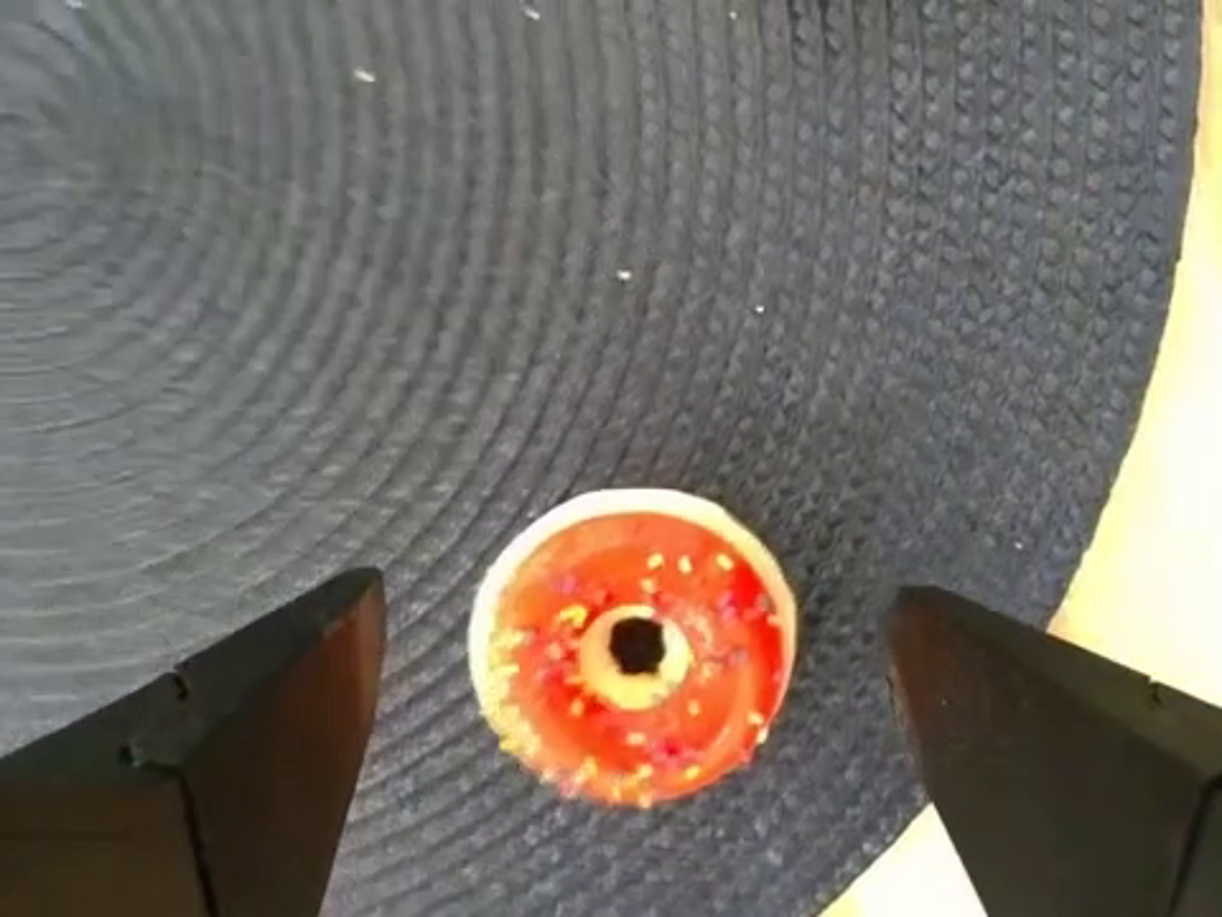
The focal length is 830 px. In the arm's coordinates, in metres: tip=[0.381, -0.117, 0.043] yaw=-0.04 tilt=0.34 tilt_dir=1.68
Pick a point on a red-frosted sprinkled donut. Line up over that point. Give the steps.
Red-frosted sprinkled donut: at (637, 610)
Going straight down, the gripper lands at: (639, 592)
Error right in the image ≈ 0.000 m
Error up in the image ≈ -0.003 m
Image right, in the arm's axes = (cos(yaw), sin(yaw)) = (cos(-0.04), sin(-0.04)) = (0.999, -0.040)
Image up, in the arm's axes = (-sin(yaw), cos(yaw)) = (0.040, 0.999)
Move = error right · image right + error up · image up = 0.000 · (0.999, -0.040) + (-0.003) · (0.040, 0.999) = (0.000, -0.003) m
Target = tip + move = (0.381, -0.117) + (0.000, -0.003) = (0.381, -0.120) m
Length of the move = √(0.000² + (-0.003)²) = 0.003 m
Lined up already (within 0.02 m)? 0.003 < 0.02, so yes
